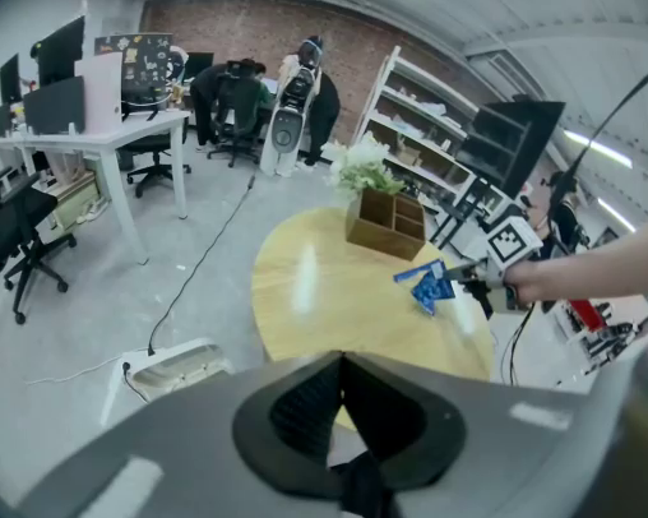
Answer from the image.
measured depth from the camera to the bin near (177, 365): 31.2 centimeters
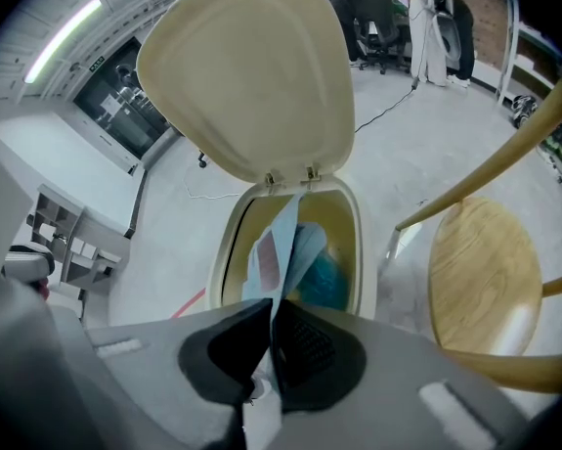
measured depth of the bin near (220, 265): 20.9 centimeters
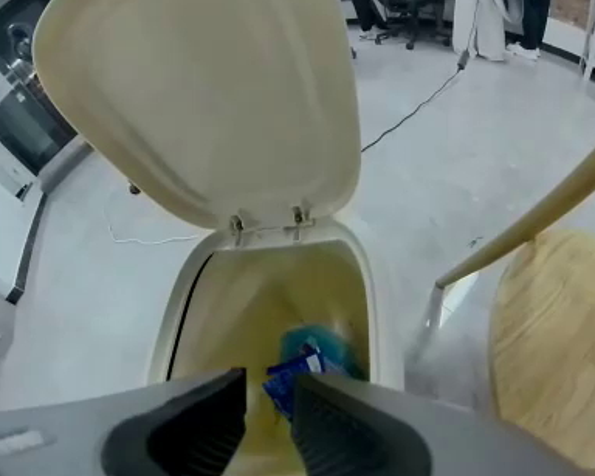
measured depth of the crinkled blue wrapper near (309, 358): 42.9 centimeters
